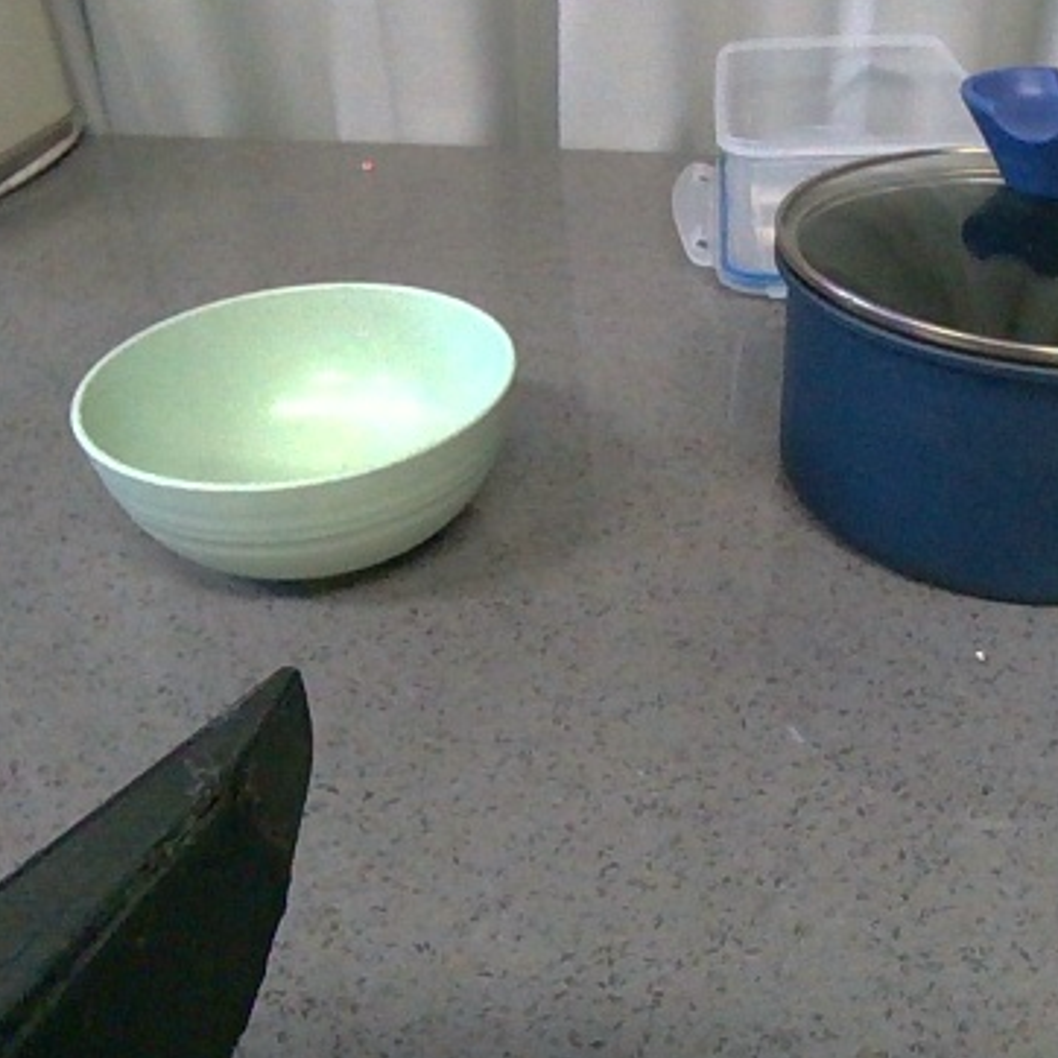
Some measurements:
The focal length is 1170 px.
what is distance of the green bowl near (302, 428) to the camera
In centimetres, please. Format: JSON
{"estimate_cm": 41.7}

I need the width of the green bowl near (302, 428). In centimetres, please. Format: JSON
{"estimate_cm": 12.2}

